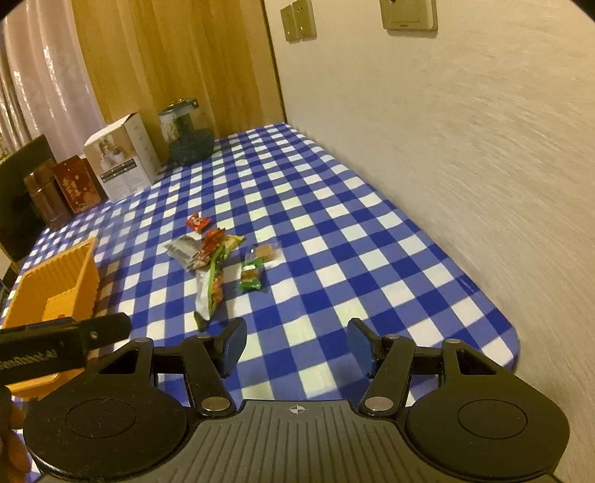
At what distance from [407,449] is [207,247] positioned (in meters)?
0.337

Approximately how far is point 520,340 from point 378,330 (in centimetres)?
15.9

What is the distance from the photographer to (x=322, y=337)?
25.9cm

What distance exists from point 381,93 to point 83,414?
401mm

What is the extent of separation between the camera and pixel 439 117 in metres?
0.235

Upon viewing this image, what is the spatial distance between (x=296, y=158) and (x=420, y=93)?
34.4 centimetres

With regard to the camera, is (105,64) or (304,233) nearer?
(304,233)

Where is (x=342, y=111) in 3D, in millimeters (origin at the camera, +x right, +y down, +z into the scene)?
(80, -255, 434)

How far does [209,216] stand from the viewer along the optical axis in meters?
0.457

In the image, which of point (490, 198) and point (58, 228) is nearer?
point (490, 198)

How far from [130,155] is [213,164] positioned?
21.2 cm

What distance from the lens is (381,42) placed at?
253 mm

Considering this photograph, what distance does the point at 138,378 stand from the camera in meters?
0.061

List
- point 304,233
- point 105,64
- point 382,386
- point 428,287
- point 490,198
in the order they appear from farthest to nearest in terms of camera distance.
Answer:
point 105,64, point 304,233, point 428,287, point 490,198, point 382,386

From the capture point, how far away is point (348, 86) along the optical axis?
0.377 meters

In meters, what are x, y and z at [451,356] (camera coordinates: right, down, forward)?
(0.049, 0.031, 0.074)

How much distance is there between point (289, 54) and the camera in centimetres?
53.5

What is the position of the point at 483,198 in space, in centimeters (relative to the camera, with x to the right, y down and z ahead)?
(18.1, -5.8, 22.2)

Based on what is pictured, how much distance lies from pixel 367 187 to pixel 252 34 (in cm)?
56.4

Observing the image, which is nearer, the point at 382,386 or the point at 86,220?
the point at 382,386

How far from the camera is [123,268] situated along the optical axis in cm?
40.1

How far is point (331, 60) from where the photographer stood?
15.08 inches

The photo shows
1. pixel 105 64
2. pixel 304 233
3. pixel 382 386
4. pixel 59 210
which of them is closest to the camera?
pixel 382 386
